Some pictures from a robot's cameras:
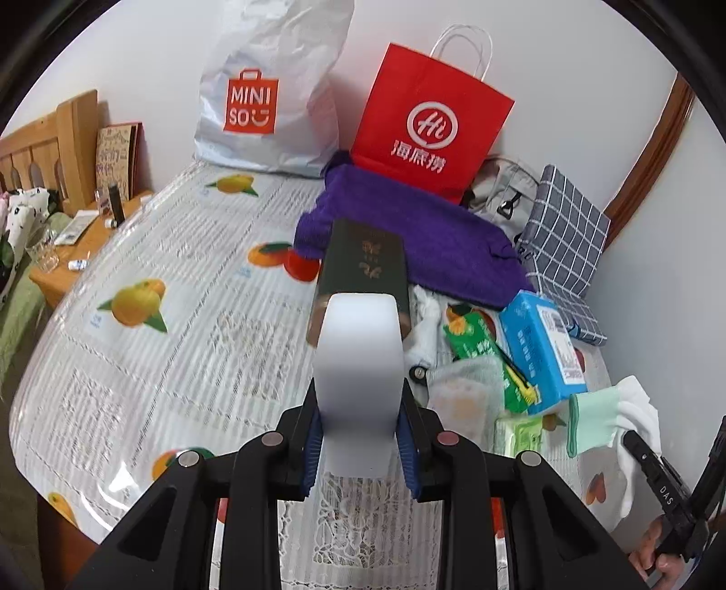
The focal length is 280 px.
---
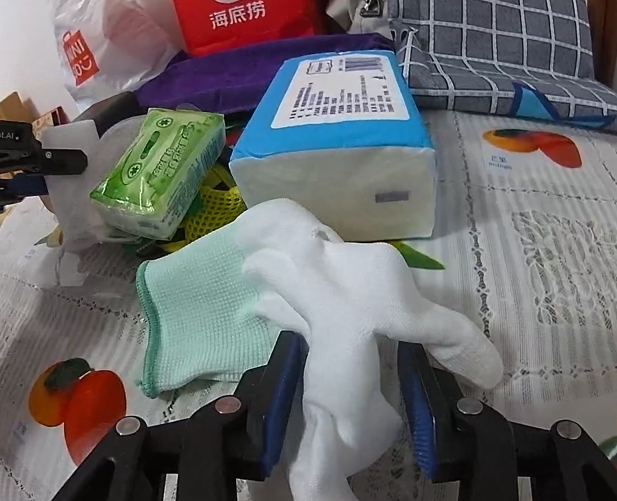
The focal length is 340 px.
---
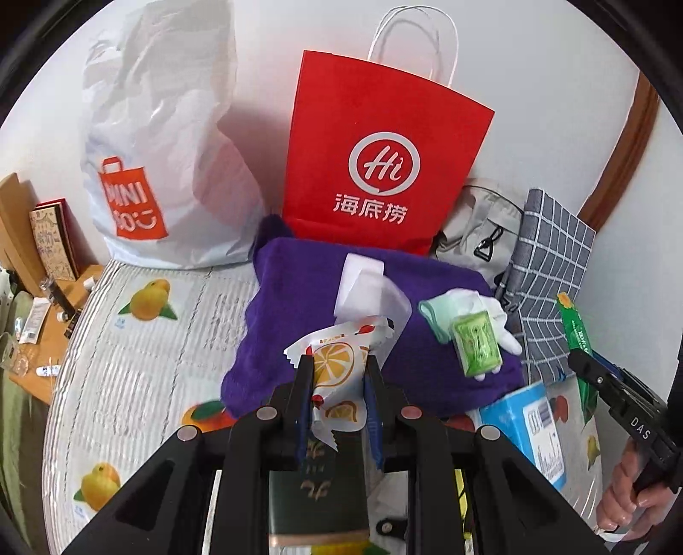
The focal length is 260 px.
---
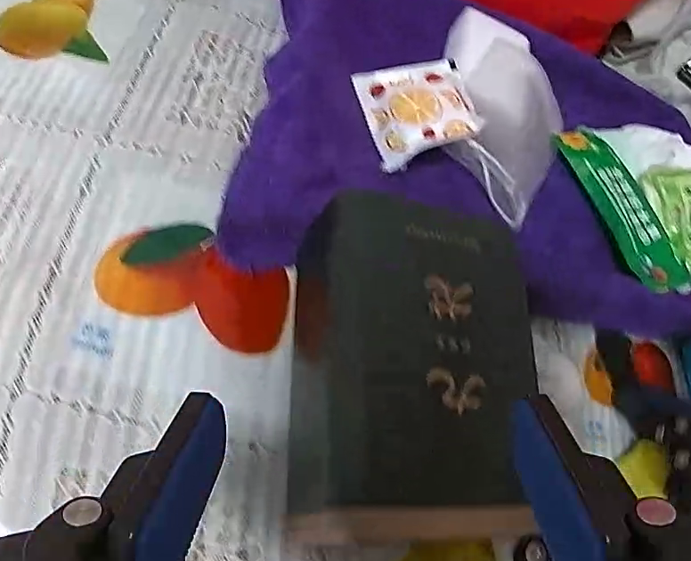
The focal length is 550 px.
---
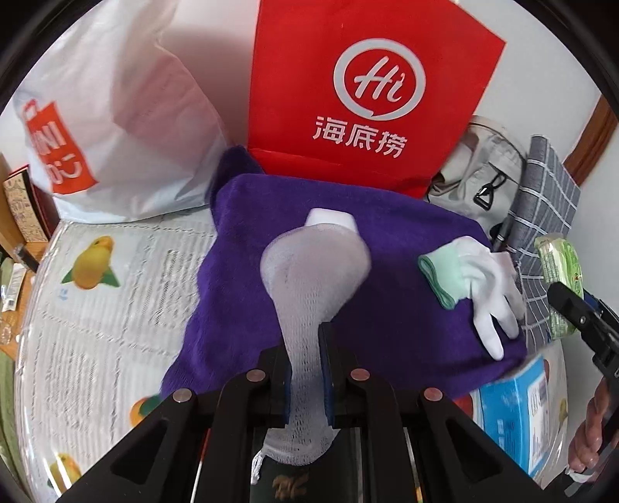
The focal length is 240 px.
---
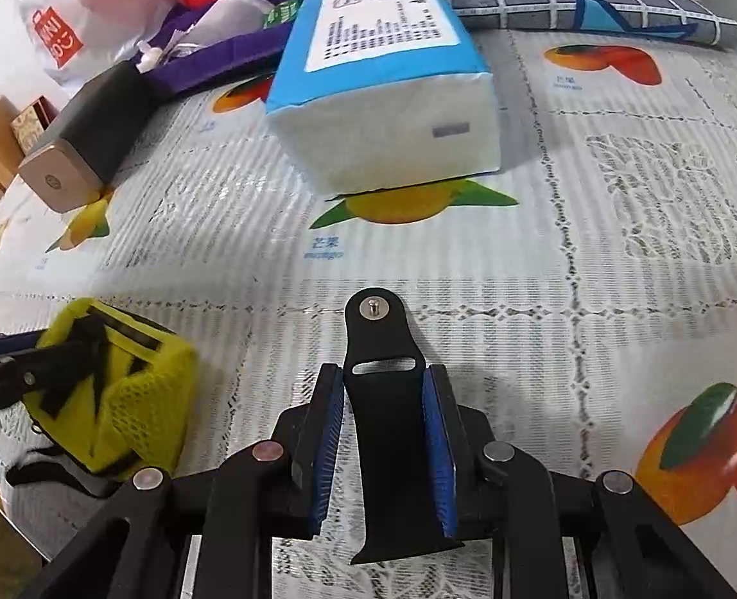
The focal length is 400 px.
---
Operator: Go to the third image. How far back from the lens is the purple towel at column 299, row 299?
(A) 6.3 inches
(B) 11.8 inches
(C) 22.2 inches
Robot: B
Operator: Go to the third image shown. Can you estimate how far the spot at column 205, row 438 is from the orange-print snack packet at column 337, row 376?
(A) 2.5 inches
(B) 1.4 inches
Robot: A
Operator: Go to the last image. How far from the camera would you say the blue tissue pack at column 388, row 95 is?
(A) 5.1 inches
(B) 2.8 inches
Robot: A
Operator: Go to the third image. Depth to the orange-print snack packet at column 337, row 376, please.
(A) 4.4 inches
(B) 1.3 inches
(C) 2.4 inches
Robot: A
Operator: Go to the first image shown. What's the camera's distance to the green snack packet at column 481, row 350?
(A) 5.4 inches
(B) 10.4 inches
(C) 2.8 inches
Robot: B
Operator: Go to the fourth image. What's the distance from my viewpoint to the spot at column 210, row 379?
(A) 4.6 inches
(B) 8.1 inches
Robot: B
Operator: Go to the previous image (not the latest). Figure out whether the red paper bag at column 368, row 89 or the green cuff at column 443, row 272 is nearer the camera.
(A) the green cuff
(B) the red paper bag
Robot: B
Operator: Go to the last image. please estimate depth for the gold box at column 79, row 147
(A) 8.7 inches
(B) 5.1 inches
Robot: A
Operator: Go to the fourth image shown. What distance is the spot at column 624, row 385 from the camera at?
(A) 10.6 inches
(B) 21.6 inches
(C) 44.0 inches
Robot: A
